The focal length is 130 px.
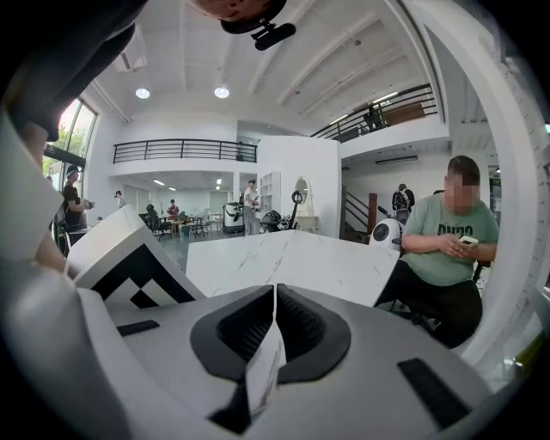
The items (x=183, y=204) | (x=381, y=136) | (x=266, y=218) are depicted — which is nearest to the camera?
(x=266, y=218)

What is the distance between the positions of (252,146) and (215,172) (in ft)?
6.21

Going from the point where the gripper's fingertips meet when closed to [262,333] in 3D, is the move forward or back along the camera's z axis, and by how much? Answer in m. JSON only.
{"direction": "back", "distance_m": 0.027}

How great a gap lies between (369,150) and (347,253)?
331.4 cm

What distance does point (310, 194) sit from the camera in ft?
8.00

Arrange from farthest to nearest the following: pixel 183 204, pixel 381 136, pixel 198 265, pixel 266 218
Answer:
pixel 183 204 > pixel 381 136 > pixel 266 218 > pixel 198 265

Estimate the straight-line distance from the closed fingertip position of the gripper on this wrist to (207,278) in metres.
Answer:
0.28

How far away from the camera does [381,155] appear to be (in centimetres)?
278.7

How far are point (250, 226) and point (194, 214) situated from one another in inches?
132.42

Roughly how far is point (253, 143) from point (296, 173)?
4.03 metres

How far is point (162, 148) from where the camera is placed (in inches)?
146.40

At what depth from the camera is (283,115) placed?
199.27 inches

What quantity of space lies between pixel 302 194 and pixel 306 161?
67.8cm

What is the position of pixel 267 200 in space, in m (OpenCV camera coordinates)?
(-0.244, -0.606, 3.900)

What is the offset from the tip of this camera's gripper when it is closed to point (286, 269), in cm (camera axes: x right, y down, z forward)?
(3.8, 8.8, 25.7)

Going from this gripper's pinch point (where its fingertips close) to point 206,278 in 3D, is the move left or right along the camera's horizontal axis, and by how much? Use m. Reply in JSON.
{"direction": "left", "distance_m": 0.175}

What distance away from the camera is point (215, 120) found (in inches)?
169.66

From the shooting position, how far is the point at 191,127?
13.218ft

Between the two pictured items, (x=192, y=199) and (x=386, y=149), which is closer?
(x=386, y=149)

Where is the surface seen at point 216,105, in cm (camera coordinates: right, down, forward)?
(-245.9, -483.9, 412.1)

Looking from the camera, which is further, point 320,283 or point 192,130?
point 192,130

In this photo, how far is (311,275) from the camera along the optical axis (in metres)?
0.32

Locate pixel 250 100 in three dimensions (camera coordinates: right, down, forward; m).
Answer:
(-1.100, -5.264, 4.432)

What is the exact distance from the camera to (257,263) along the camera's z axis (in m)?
0.41

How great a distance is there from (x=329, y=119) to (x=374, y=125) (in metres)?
4.20

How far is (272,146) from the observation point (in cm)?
376.2

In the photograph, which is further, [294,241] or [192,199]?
[192,199]
